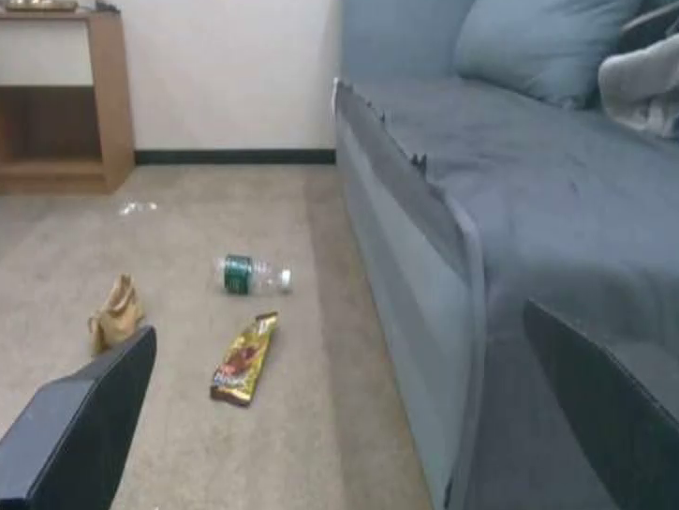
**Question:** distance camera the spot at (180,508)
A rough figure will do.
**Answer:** About 57 cm.

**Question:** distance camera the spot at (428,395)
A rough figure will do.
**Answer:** About 54 cm.

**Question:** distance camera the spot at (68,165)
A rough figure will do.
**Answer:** About 154 cm.

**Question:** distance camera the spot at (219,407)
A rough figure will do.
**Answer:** About 73 cm.

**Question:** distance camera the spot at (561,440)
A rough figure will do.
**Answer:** About 44 cm.

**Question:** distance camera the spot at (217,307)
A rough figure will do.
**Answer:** About 98 cm.

